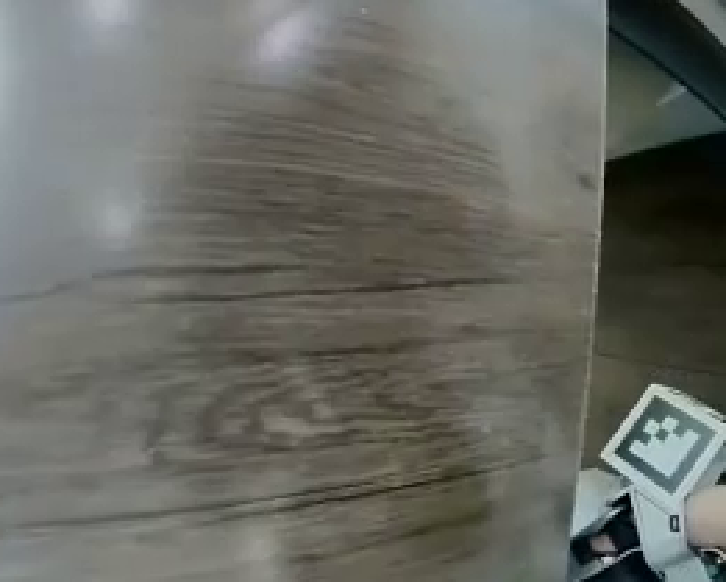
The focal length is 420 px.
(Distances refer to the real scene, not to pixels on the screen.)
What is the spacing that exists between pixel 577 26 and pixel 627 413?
0.576 meters

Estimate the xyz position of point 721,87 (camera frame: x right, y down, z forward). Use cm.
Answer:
(27.4, -19.2, 26.6)

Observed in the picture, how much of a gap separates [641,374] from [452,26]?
0.563 m

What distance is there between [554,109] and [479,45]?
0.046 meters

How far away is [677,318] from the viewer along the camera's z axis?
479mm

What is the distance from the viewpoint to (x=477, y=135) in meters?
0.177

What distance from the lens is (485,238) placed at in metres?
0.179

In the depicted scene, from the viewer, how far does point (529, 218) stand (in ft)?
0.609

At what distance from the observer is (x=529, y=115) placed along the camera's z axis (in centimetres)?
18.5

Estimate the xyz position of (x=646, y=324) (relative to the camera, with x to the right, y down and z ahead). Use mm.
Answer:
(412, 31, 528)

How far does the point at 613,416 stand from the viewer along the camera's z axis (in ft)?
1.913

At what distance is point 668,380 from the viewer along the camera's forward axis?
1.569ft

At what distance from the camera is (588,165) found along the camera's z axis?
0.196m

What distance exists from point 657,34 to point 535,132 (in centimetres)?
17.1

